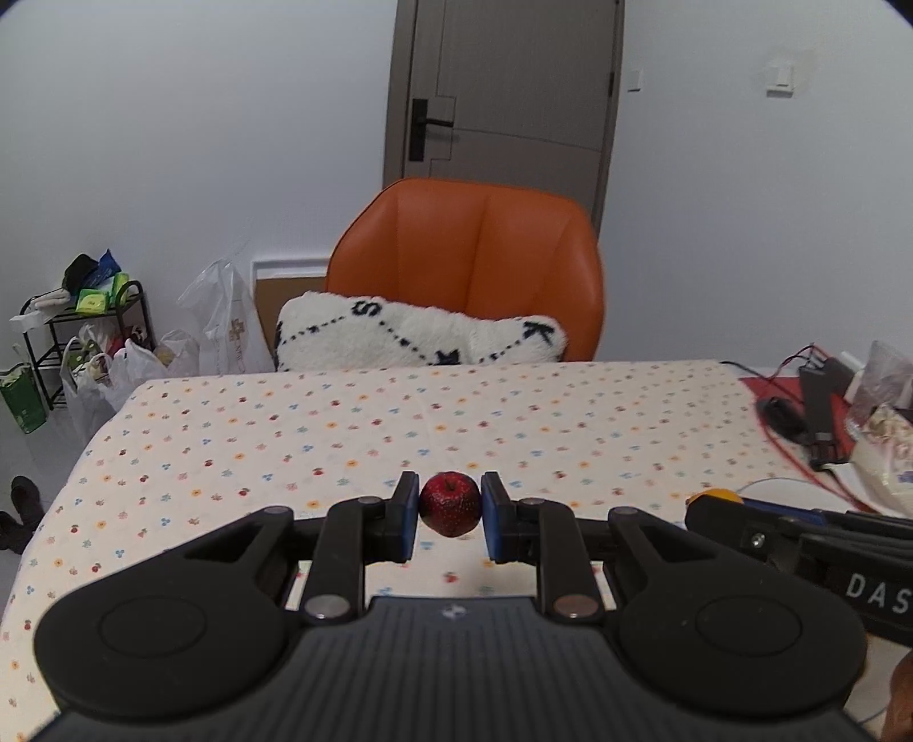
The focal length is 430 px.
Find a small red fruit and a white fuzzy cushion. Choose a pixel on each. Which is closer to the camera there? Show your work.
Small red fruit: pixel (448, 500), depth ~ 13.5 cm
White fuzzy cushion: pixel (321, 331), depth ~ 64.0 cm
Comparison: 13.5 < 64.0
Closer to the camera: small red fruit
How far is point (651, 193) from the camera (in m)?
1.245
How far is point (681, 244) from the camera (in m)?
1.140
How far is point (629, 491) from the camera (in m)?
0.288
